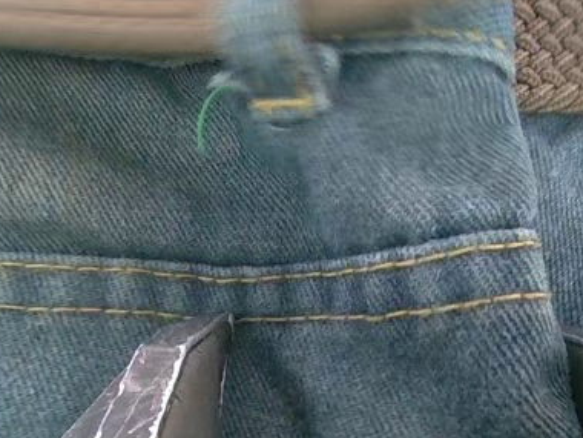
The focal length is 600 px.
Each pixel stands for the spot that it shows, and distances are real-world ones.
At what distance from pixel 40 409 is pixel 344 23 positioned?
0.256ft

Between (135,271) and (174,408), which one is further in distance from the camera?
(135,271)

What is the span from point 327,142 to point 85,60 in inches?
1.75

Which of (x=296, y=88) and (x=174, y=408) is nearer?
(x=174, y=408)

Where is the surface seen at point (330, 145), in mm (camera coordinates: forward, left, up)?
(97, -6, 12)

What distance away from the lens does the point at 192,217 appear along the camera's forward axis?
0.352 feet

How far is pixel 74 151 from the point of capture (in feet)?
0.358

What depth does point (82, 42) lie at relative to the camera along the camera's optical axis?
0.101 metres

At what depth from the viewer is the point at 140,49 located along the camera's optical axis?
0.325 ft

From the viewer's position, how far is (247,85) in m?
0.094

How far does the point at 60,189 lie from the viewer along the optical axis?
0.108m

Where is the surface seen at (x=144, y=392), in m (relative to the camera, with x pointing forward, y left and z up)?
(0.074, 0.018, -0.021)

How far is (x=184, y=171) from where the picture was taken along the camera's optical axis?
4.20 inches

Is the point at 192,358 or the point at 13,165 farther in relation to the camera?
the point at 13,165

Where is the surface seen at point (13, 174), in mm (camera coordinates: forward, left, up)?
(109, 48, 7)

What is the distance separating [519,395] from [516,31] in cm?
6.2

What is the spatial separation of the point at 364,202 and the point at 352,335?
0.021 metres

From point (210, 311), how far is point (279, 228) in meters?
0.019

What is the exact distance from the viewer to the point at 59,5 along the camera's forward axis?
101mm

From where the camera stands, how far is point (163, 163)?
10.7cm

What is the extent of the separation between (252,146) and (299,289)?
25mm
